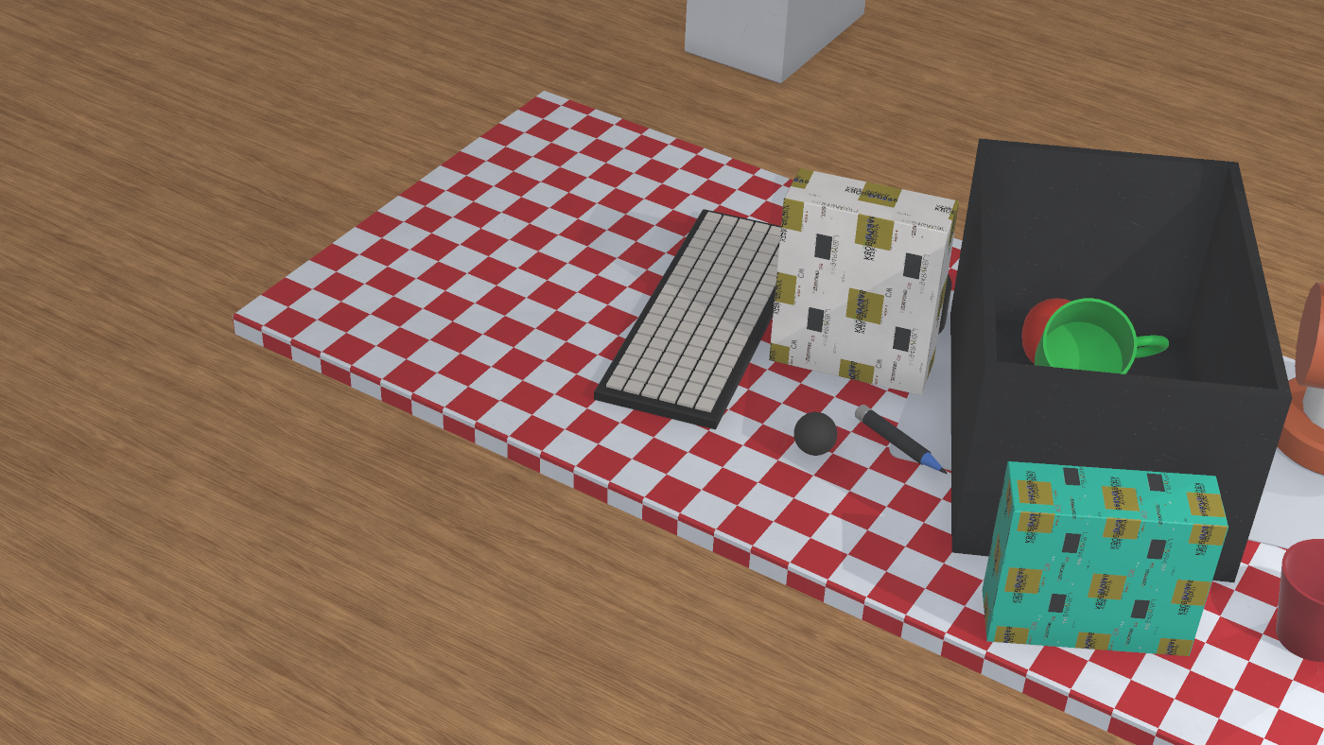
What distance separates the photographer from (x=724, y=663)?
251.2 centimetres

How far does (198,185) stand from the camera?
335.8cm

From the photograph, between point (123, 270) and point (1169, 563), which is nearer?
point (1169, 563)

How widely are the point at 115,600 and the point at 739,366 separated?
106.1cm

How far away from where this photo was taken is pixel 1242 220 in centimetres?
182.9

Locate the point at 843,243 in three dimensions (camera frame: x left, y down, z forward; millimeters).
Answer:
(-178, -127, 1871)

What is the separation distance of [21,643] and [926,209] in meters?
1.371

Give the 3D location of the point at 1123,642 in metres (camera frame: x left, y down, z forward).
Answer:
(-0.407, 0.238, 1.673)

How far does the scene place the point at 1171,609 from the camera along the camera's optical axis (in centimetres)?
164.5

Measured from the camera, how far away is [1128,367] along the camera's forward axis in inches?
72.47

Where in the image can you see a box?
(862,280)

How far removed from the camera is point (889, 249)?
1858 millimetres

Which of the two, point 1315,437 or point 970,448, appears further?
point 1315,437

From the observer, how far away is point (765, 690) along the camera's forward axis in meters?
2.477

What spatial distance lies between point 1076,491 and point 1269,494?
0.341 meters

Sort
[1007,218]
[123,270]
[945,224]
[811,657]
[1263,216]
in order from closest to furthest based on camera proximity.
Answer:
[945,224]
[1007,218]
[811,657]
[123,270]
[1263,216]

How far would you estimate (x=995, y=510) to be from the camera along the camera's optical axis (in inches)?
68.21

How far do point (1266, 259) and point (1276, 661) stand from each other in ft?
5.766
